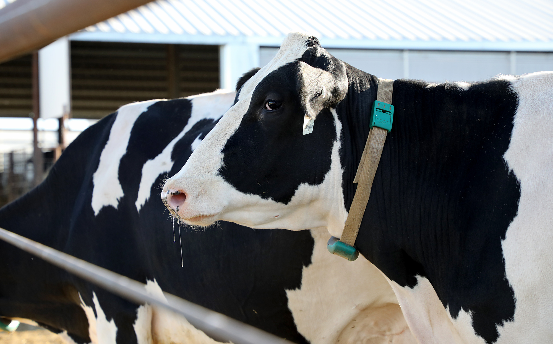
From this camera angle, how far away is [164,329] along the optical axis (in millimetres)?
2744

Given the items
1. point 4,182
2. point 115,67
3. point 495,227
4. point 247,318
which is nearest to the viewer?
point 495,227

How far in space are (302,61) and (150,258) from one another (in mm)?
1505

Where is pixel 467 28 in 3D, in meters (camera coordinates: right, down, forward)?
(3.54, -2.66, 8.39)

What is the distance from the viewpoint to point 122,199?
9.11 feet

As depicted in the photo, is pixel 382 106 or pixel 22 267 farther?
pixel 22 267

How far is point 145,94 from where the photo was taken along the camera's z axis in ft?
54.7

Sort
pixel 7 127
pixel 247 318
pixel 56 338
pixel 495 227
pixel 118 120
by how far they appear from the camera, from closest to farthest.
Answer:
pixel 495 227 → pixel 247 318 → pixel 118 120 → pixel 56 338 → pixel 7 127

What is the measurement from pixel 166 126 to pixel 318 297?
143cm

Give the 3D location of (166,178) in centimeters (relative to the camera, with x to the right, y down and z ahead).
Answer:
(-62, 4, 258)

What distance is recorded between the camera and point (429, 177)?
1658 millimetres

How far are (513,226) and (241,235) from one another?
1.23 m

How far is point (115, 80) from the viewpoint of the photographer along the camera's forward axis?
51.1 ft

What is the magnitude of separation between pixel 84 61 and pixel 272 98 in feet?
44.2

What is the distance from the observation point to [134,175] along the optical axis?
277 centimetres

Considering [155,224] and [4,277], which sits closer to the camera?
[155,224]

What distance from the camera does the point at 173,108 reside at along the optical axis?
290cm

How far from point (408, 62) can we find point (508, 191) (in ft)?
22.5

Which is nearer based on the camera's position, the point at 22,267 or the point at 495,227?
the point at 495,227

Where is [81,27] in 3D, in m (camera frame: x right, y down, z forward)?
(-0.32, -0.24, 0.74)

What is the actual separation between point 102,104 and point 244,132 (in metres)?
17.6

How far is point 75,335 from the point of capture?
334cm

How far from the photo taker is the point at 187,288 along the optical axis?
8.16 feet
